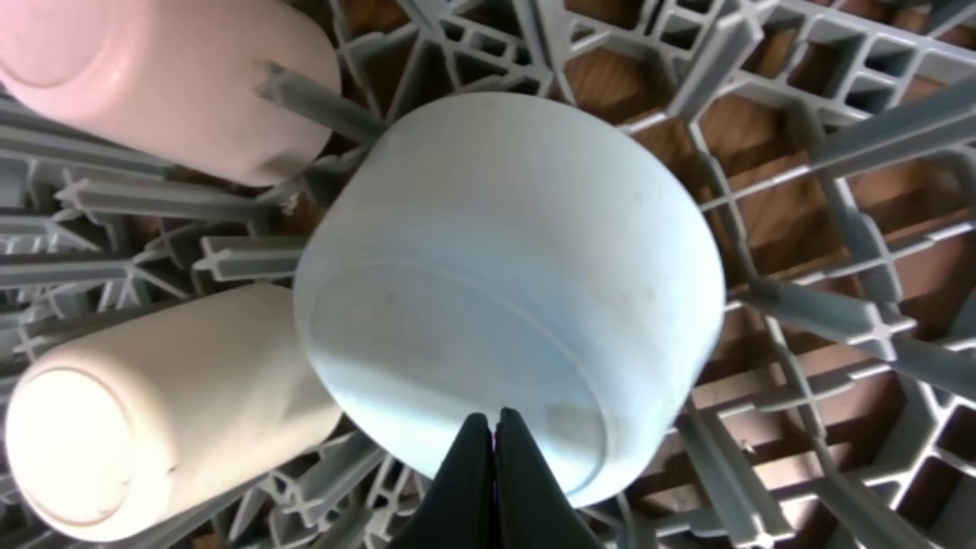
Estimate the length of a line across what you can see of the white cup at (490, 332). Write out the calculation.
True span ≈ 10.0 cm
Opposite edges: (414, 466), (609, 125)
Span in pixels = √((609 - 414)² + (466 - 125)²) = 393 px
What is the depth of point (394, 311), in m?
0.111
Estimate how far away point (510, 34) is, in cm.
19.8
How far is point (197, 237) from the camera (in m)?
0.231
